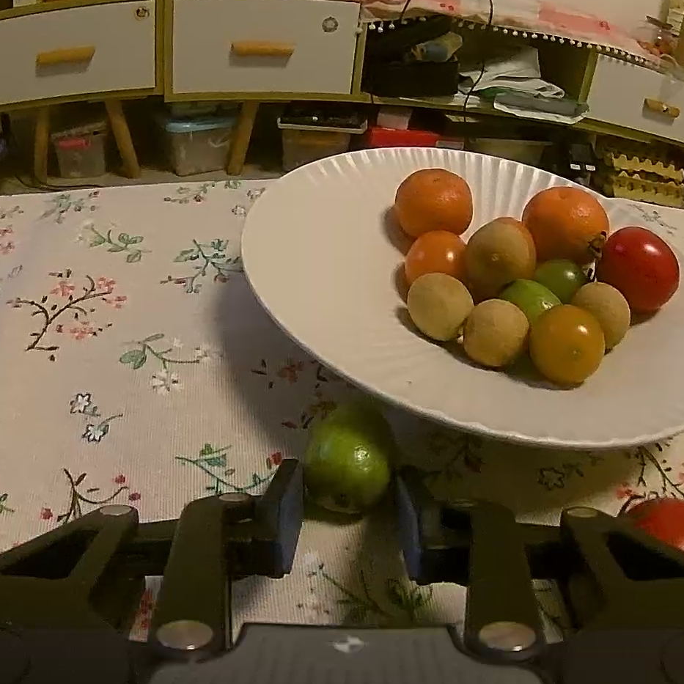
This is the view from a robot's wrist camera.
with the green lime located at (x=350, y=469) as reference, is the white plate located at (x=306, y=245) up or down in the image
up
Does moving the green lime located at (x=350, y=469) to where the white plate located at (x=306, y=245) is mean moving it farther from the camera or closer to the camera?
farther
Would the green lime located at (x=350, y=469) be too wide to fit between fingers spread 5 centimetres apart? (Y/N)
N
